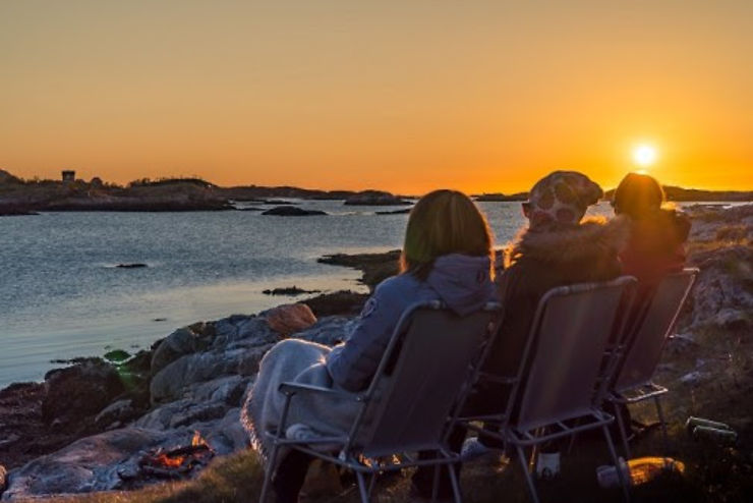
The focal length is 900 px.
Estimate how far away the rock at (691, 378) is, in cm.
852.3
